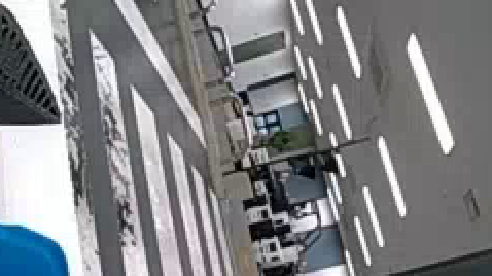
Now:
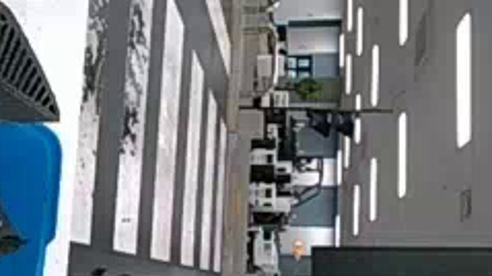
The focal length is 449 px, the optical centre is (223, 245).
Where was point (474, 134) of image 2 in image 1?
[456, 137]
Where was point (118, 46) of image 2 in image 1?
[96, 146]
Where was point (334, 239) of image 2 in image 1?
[349, 275]
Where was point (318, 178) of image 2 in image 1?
[316, 220]
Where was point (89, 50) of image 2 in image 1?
[71, 157]
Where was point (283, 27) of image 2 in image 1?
[243, 93]
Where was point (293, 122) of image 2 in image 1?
[277, 174]
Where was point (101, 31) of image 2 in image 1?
[78, 138]
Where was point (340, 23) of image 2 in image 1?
[295, 75]
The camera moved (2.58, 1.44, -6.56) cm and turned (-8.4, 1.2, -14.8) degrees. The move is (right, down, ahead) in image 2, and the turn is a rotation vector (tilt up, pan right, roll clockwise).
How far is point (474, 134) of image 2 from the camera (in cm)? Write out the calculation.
Same point in image 1: (456, 137)
Lens distortion: small
Without the rotation = (456, 137) rotated by (8.4, -1.2, 14.8) degrees = (481, 132)
Parallax in x = 481 - 474 = 7 px, too small to triangulate
Depth ≈ 406.4 cm
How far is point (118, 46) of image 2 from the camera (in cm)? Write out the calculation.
Same point in image 1: (96, 146)
Lens distortion: small
Without the rotation = (96, 146) rotated by (8.4, -1.2, 14.8) degrees = (119, 41)
Parallax in y = 41 - 46 = -5 px, too small to triangulate
Depth ≈ 269.6 cm
